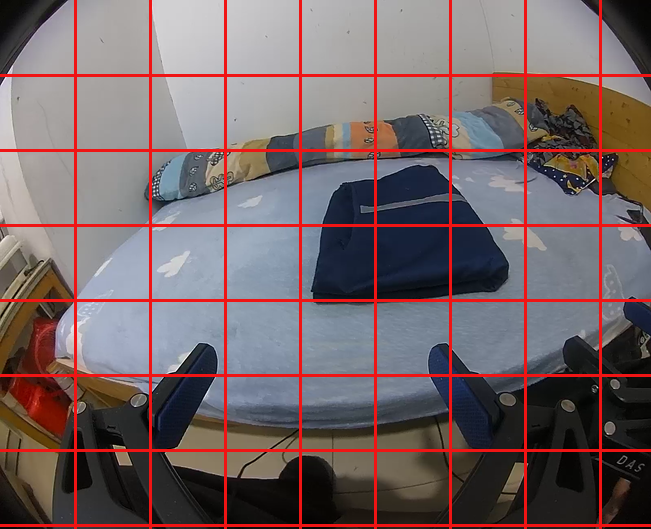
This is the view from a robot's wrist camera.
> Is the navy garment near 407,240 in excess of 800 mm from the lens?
no
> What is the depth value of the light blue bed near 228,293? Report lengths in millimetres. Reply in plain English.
The estimated depth of the light blue bed near 228,293 from the camera is 377 mm.
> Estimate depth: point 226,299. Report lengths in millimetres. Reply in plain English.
Point 226,299 appears at a camera distance of 368 mm.
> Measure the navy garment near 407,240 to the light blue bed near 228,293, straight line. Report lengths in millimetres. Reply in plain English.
The navy garment near 407,240 and the light blue bed near 228,293 are 282 mm apart.
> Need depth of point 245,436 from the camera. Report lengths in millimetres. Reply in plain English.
Point 245,436 has a depth from the camera of 522 mm.
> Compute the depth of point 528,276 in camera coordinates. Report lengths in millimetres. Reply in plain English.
Point 528,276 has a depth from the camera of 282 mm.
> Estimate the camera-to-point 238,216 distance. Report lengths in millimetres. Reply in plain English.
Point 238,216 lies at roughly 630 mm from the camera.
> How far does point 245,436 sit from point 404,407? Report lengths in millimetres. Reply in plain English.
Point 404,407 and point 245,436 sit about 483 mm from each other.
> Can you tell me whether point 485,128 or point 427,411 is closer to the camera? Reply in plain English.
The nearer to the camera, of point 485,128 and point 427,411, is point 427,411.
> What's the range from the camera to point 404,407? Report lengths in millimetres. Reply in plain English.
From where the picture was taken, point 404,407 is about 246 mm away.
